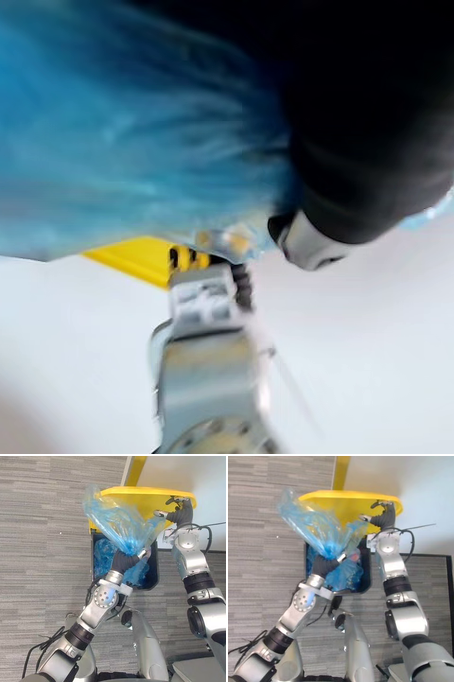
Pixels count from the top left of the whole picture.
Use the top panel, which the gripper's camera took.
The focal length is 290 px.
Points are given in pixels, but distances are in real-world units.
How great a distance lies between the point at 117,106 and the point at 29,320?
497mm

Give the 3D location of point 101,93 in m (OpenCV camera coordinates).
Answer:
(-0.032, -0.034, 0.077)

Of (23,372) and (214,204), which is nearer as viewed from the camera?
(214,204)

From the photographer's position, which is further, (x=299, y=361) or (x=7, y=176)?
(x=299, y=361)

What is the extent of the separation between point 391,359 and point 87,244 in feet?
1.297

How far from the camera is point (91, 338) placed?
1.475 ft

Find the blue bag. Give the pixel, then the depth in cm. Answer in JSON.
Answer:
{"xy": [110, 124], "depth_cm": 8.2}

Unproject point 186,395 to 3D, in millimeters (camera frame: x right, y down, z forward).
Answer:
(-18, 76, 129)

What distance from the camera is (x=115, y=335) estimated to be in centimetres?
43.5

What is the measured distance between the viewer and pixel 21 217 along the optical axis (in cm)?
10.1

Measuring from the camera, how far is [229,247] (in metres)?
0.153

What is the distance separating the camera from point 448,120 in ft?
0.158

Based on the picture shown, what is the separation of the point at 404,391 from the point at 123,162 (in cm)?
46.6

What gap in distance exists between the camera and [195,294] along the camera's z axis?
17.0 cm

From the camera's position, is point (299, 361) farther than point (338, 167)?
Yes

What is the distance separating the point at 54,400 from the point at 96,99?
0.638 meters

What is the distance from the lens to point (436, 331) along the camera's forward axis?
0.324 metres

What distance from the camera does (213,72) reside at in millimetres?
76
